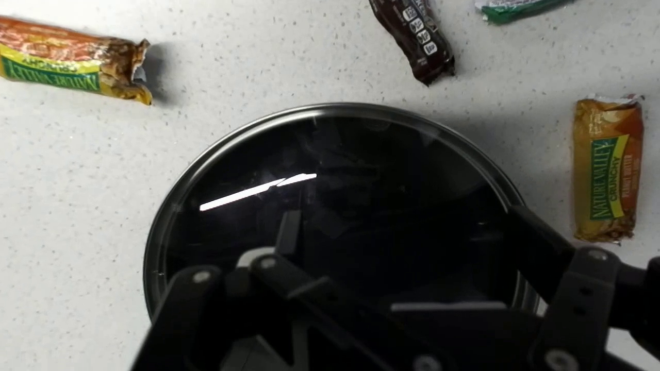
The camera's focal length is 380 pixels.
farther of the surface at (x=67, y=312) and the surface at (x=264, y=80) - The surface at (x=67, y=312).
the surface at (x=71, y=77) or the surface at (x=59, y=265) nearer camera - The surface at (x=71, y=77).
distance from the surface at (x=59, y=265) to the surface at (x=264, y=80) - 0.248 meters.
